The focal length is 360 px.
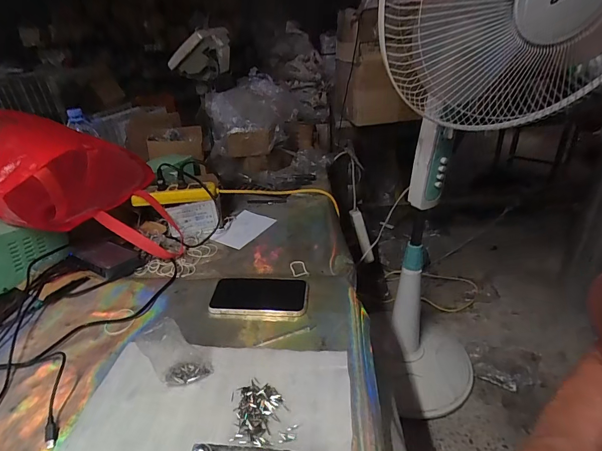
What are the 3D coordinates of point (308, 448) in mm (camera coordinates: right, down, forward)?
(7, 224, 364)

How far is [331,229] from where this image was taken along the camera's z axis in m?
0.76

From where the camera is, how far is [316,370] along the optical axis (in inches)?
17.25

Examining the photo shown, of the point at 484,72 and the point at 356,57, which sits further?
the point at 356,57

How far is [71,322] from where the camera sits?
0.53 m

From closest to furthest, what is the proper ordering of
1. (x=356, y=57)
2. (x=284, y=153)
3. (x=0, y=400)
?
(x=0, y=400) → (x=356, y=57) → (x=284, y=153)

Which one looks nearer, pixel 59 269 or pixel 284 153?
pixel 59 269

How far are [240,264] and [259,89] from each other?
75.1cm

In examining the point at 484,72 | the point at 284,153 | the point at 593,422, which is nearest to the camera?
the point at 593,422

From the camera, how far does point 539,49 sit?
48.1 cm

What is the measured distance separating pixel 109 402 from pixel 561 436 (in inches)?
17.10

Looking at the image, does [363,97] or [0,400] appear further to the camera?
[363,97]

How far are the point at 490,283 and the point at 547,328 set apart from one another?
0.22 m

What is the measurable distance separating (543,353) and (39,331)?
1.15 m

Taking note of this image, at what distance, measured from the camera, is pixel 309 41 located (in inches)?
102.69

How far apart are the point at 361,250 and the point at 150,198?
2.234ft

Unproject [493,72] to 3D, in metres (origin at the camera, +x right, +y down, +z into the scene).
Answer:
(0.266, -0.213, 0.526)

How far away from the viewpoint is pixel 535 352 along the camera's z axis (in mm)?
1015

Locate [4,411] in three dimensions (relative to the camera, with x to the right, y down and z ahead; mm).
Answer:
(-355, 223, 403)

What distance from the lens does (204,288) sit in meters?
0.57

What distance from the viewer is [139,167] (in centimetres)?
71.7

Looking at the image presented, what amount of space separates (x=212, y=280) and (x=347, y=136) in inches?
25.69

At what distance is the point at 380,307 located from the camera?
122.2 centimetres
